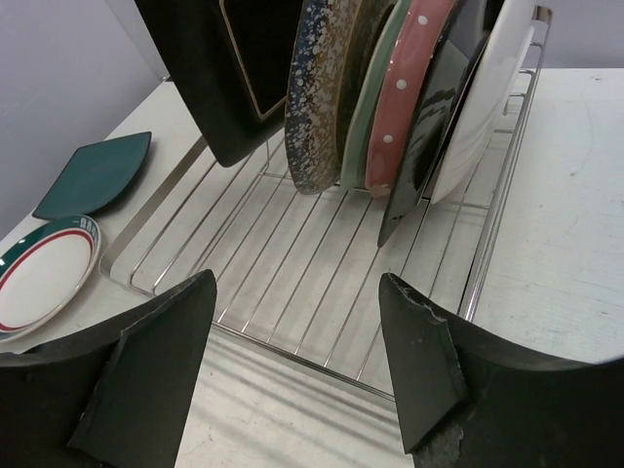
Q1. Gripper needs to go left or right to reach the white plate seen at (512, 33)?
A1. Right, as far as I can tell.

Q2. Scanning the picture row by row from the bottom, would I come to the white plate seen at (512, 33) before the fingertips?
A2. No.

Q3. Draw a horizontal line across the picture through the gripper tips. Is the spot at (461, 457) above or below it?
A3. In the picture, the spot at (461, 457) is below the gripper tips.

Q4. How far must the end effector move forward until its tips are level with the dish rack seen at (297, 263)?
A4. The dish rack seen at (297, 263): 159mm.

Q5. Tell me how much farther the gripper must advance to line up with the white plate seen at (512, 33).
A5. 168mm more.

